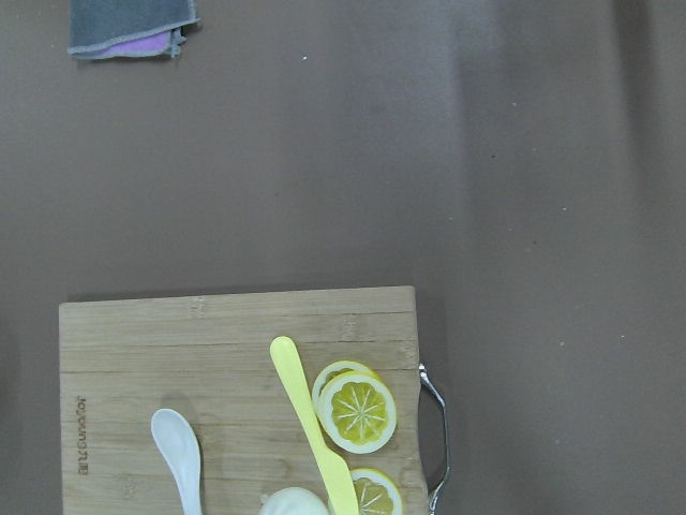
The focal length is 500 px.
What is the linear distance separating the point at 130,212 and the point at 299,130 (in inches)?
7.11

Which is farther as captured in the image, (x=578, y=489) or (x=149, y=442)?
(x=149, y=442)

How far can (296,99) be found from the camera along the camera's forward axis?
435mm

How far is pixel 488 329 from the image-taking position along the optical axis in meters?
0.386

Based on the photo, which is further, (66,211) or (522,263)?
(66,211)

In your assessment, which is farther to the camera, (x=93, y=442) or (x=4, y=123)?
(x=4, y=123)

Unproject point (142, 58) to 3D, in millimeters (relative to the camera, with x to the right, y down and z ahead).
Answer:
(-194, -189, 474)

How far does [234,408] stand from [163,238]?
0.167 m

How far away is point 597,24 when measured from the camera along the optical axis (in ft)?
1.245

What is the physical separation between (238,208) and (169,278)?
9.2 centimetres

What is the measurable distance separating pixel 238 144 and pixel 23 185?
0.236 m

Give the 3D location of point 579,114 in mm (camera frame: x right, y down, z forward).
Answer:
(180, -108, 379)

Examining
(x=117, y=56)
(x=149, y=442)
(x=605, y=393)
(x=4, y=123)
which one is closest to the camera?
(x=605, y=393)

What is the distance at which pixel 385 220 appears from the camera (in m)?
0.410

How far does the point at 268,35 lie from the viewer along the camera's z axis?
0.445m

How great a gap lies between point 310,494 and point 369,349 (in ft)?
0.409

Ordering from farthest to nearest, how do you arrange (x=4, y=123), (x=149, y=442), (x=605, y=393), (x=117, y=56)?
(x=4, y=123), (x=117, y=56), (x=149, y=442), (x=605, y=393)

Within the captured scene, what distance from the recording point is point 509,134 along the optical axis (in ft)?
1.280

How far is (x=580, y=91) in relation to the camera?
1.246 feet

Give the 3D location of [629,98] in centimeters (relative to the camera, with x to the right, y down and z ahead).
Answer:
(21.4, -11.8, 37.1)

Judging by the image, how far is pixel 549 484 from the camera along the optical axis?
36.9cm

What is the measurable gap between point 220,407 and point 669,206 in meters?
0.386

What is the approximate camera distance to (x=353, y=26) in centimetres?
42.6
